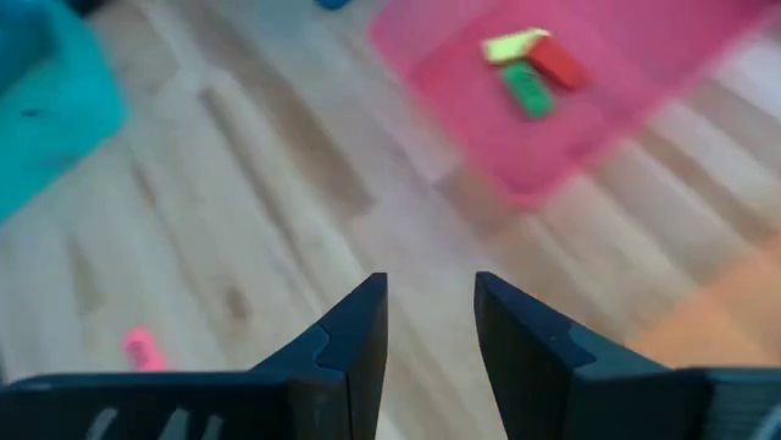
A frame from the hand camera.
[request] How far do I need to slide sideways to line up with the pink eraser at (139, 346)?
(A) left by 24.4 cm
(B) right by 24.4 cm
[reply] (A)
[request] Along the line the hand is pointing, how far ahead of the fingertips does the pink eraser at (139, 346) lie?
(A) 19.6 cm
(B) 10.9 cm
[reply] (A)
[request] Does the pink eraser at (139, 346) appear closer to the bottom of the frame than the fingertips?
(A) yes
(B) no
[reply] (A)
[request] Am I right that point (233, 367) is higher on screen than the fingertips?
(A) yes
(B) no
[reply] (B)
